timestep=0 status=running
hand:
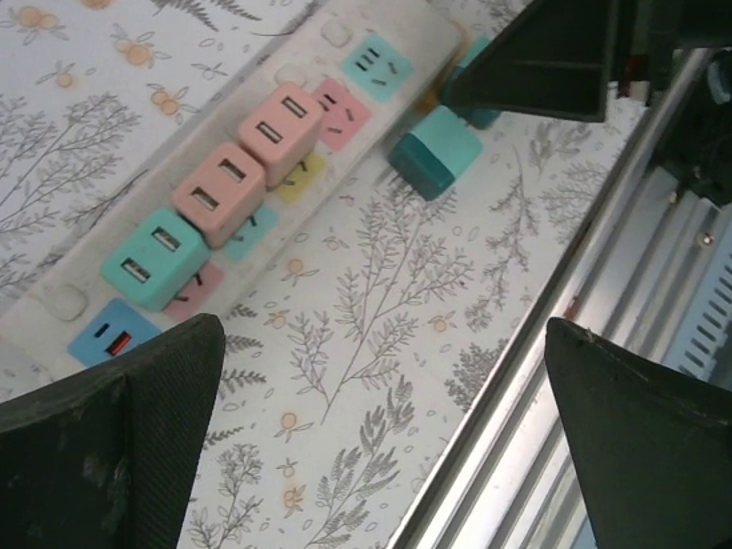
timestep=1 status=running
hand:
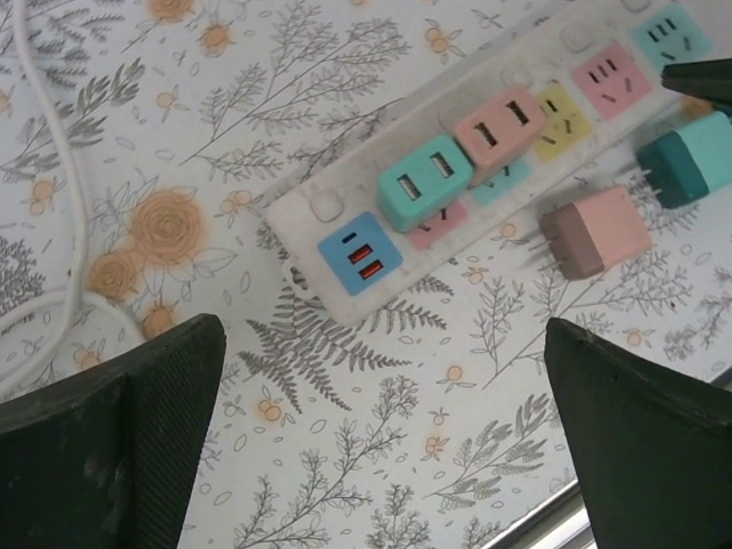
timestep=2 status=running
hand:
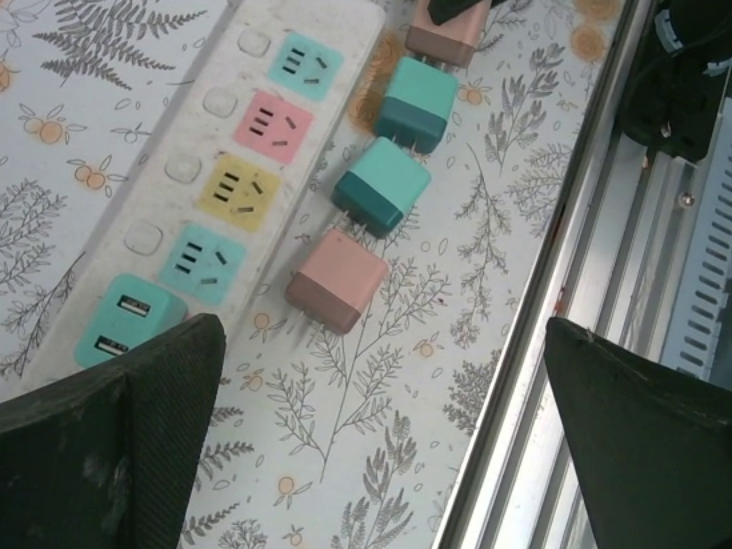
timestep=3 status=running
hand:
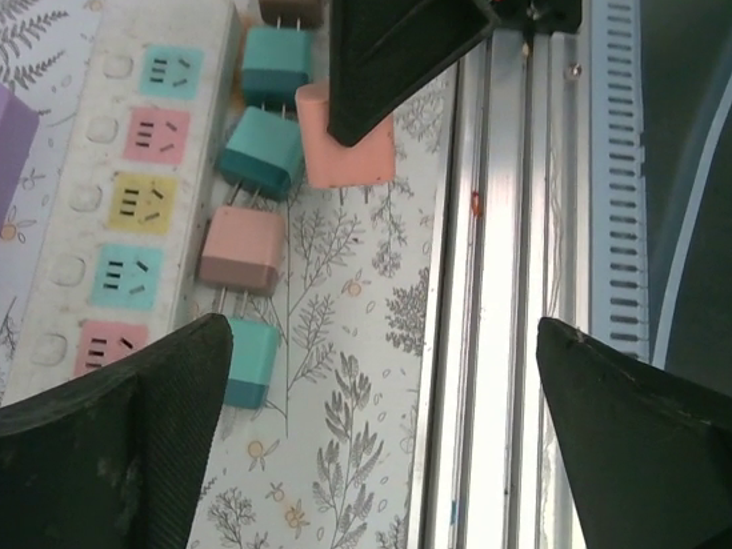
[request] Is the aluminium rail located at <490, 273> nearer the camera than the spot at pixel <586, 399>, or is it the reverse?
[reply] That would be the spot at pixel <586, 399>.
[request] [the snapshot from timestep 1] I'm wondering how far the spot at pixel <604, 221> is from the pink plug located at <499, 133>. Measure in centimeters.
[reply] Somewhere around 9.0 centimeters.
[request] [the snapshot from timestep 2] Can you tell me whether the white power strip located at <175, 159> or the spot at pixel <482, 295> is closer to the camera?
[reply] The nearer one is the white power strip located at <175, 159>.
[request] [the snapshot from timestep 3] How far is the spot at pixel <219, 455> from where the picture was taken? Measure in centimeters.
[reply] Roughly 29.5 centimeters.
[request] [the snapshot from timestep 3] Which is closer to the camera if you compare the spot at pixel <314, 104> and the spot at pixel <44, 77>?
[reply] The spot at pixel <314, 104> is nearer.
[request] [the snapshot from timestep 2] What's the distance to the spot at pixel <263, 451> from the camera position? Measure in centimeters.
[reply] It's 28.3 centimeters away.
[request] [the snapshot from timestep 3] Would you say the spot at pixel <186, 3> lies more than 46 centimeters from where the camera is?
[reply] No.
